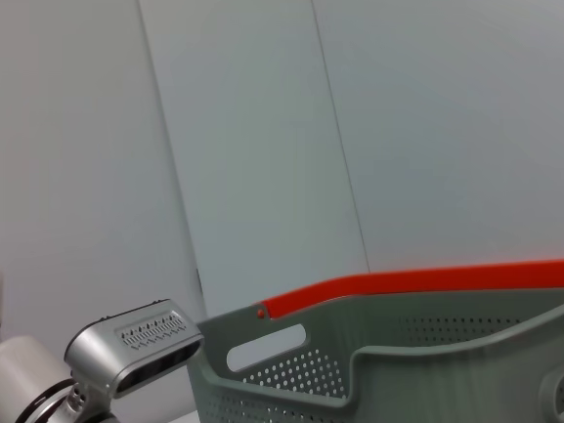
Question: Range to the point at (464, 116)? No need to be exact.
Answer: 23 in.

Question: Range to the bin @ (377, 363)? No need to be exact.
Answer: 14 in.

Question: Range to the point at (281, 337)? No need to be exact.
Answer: 35 in.

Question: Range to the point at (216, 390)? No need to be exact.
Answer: 20 in.

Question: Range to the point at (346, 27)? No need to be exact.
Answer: 27 in.

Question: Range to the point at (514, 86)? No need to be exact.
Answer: 22 in.

